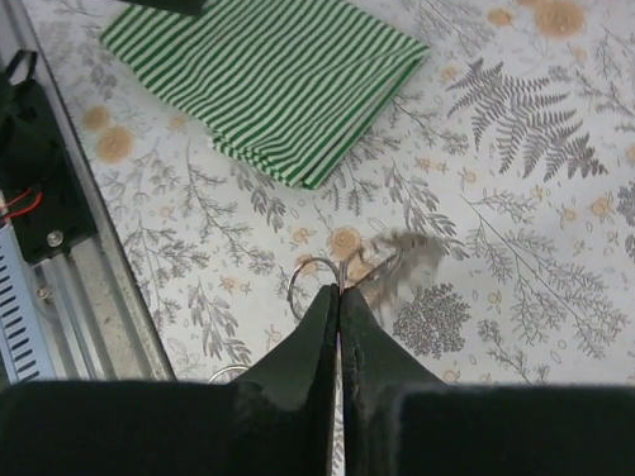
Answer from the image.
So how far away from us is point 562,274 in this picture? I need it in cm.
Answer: 39.0 centimeters
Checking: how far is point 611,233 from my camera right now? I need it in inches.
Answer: 15.5 inches
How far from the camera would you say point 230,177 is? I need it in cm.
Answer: 46.7 centimeters
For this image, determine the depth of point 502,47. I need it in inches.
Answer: 18.1 inches
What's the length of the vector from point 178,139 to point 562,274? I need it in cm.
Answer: 36.9 centimeters
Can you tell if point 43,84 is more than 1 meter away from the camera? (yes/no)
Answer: No
